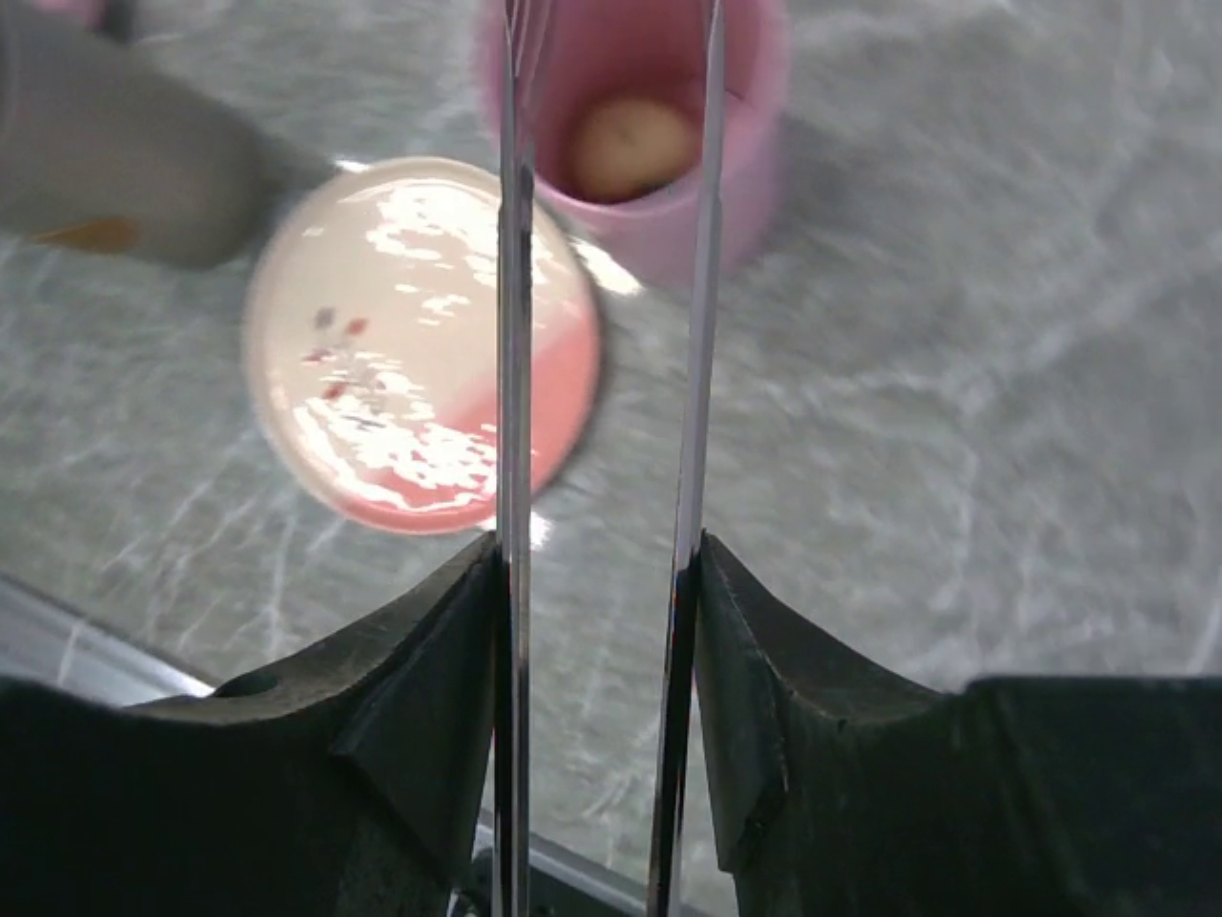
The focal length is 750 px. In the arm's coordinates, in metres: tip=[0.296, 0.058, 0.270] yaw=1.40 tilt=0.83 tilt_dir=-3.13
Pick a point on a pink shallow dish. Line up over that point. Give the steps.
Pink shallow dish: at (371, 306)
Where the gripper would land: (714, 460)
Gap right in the image ≈ -0.195 m
Gap up in the image ≈ 0.085 m
Image right, in the arm's axes = (cos(yaw), sin(yaw)) = (cos(1.40), sin(1.40)) = (0.170, 0.985)
Image up, in the arm's axes = (-sin(yaw), cos(yaw)) = (-0.985, 0.170)
Move = gap right * image right + gap up * image up = -0.195 * (0.170, 0.985) + 0.085 * (-0.985, 0.170) = (-0.117, -0.178) m
Target = tip + move = (0.296, 0.058) + (-0.117, -0.178) = (0.179, -0.120) m
Distance to move = sqrt((-0.117)^2 + (-0.178)^2) = 0.213 m
Lined up to begin with (within 0.02 m)? 0.213 >= 0.02, so no
